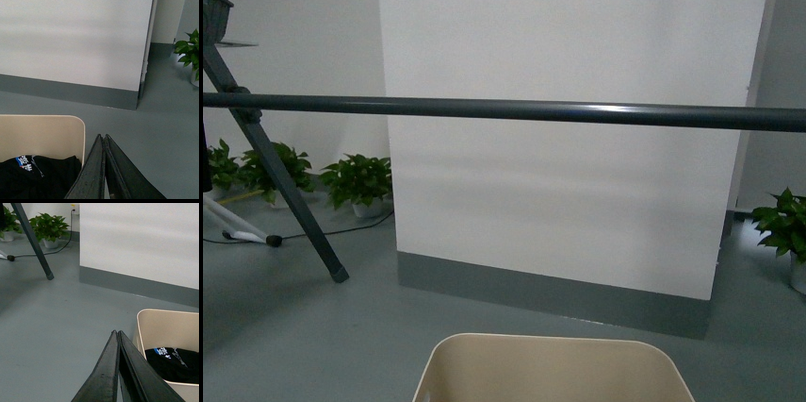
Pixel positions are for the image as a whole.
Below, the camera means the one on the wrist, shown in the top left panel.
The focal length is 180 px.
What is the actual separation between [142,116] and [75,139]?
450 millimetres

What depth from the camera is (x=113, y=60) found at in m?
0.802

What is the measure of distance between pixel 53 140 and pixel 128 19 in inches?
20.95

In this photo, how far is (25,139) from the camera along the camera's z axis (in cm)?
54.2

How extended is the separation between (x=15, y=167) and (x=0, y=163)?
2.11 inches

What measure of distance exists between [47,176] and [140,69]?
0.573 metres

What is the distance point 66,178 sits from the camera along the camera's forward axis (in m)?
0.519

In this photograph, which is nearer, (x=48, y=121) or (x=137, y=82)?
(x=48, y=121)

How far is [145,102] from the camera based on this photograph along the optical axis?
3.244ft

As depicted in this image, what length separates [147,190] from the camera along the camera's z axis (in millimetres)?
64

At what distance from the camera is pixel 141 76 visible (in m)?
0.858

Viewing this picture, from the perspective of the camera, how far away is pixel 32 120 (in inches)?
19.97

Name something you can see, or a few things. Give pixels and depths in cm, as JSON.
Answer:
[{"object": "hamper", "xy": [17, 132], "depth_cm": 52.7}]

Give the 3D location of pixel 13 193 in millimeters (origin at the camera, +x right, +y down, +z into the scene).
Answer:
(-238, 263, 473)

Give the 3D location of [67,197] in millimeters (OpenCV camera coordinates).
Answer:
(-11, 33, 59)

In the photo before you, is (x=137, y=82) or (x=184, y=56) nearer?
(x=137, y=82)

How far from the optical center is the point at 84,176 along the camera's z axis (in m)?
0.068
